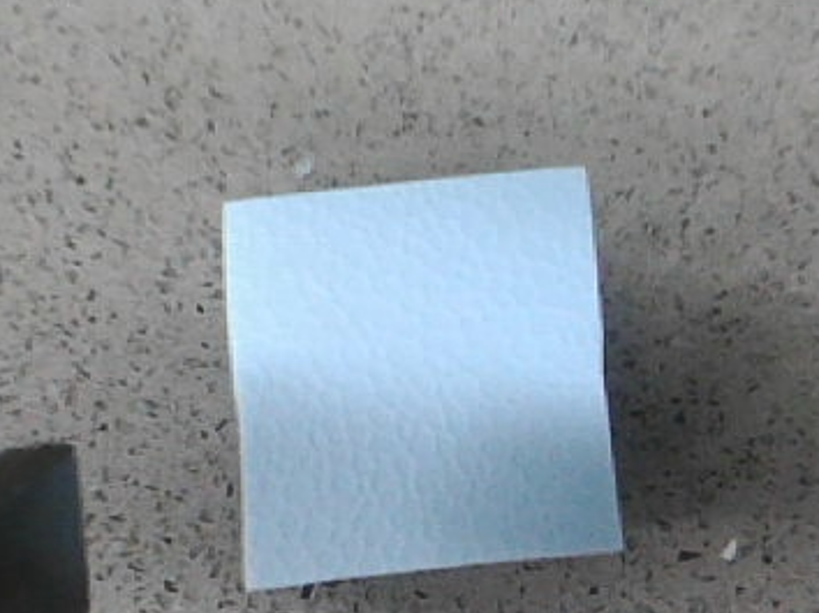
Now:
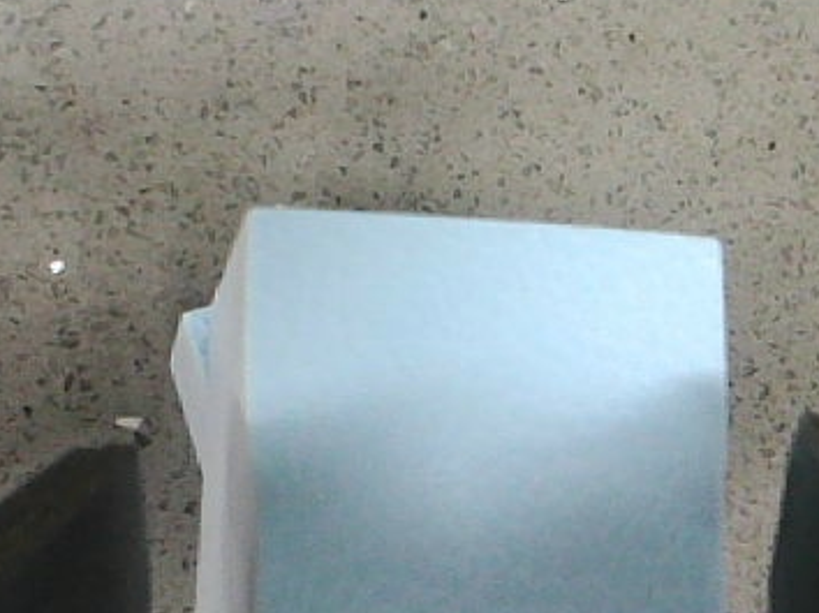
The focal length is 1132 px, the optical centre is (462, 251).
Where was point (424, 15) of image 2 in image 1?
out of view
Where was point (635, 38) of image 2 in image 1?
out of view
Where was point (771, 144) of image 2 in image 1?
out of view
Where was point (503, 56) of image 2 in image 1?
out of view
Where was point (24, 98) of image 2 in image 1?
out of view
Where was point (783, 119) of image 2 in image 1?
out of view
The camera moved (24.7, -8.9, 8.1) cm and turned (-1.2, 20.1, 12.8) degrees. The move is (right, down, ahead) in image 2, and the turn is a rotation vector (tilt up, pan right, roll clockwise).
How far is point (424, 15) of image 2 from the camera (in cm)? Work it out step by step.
Match in image 1: out of view, so can't triangulate
Estimated depth: about 27.7 cm
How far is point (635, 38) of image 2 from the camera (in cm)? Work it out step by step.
Match in image 1: out of view, so can't triangulate
Estimated depth: about 29.1 cm
